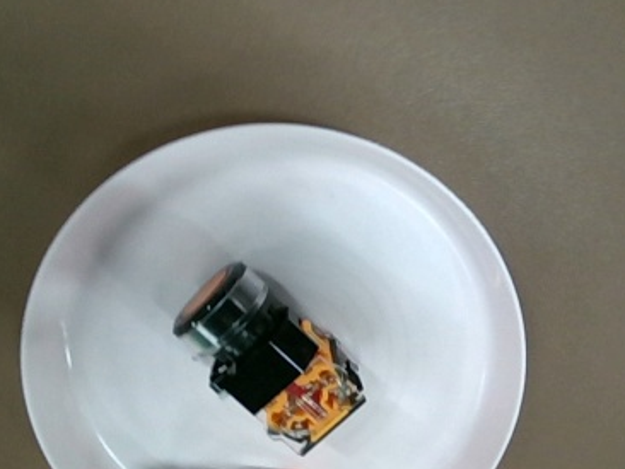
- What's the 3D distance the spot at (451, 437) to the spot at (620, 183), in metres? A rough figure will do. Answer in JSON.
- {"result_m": 0.12}
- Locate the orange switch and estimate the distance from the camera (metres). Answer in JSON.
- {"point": [265, 355], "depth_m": 0.23}
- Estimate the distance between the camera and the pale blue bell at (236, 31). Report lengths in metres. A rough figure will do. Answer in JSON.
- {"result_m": null}
